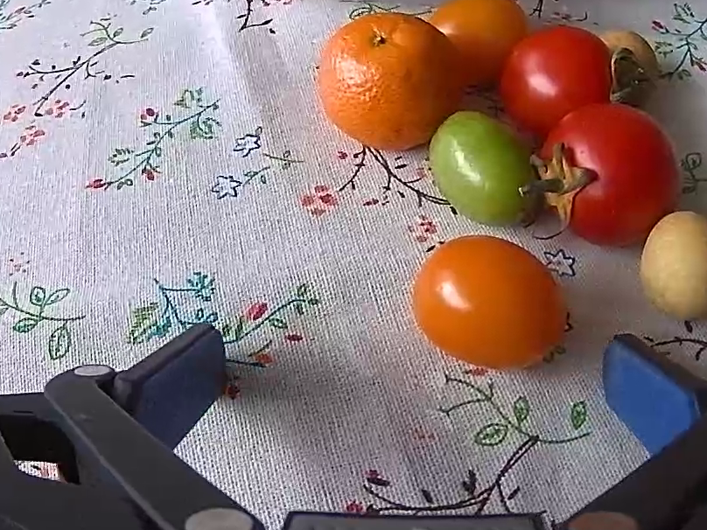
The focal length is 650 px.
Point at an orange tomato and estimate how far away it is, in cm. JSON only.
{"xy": [487, 304], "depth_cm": 13.7}
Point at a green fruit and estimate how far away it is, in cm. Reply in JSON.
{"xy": [478, 162], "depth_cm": 16.8}
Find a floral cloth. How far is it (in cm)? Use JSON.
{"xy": [94, 154], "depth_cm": 19.7}
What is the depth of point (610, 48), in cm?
20.3
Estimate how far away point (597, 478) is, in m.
0.132
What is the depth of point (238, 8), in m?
0.245
